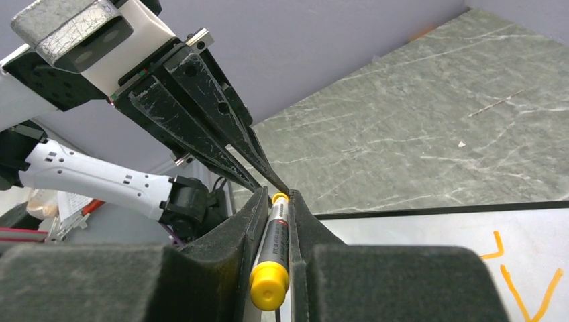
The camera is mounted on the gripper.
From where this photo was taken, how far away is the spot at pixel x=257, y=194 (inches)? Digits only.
5.4
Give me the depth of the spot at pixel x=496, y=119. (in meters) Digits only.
0.500
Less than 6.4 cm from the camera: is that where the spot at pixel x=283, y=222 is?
No.
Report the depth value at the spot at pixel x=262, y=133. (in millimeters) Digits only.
726
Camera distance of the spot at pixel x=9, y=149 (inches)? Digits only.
15.1
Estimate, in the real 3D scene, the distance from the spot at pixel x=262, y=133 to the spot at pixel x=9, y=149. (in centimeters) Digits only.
46.1
